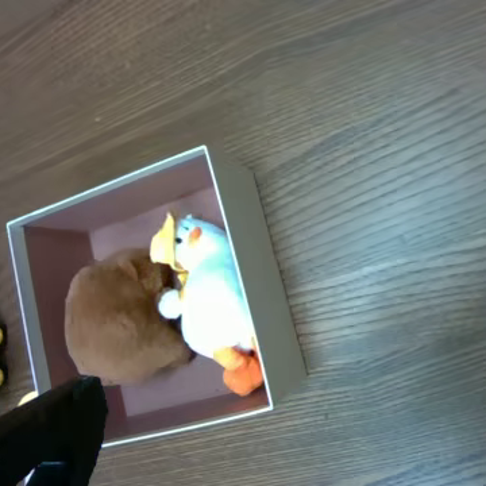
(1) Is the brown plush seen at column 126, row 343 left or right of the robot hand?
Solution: left
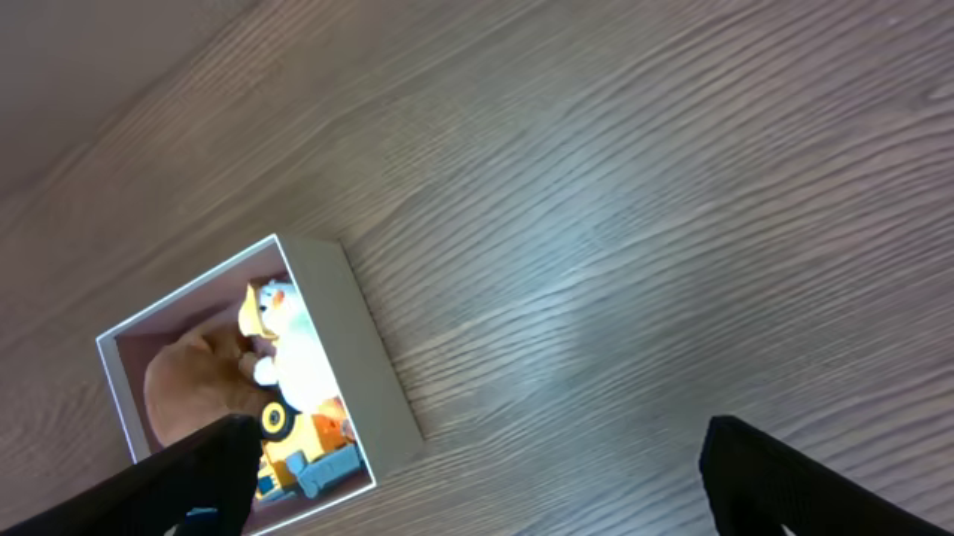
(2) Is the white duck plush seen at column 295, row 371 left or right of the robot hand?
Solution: left
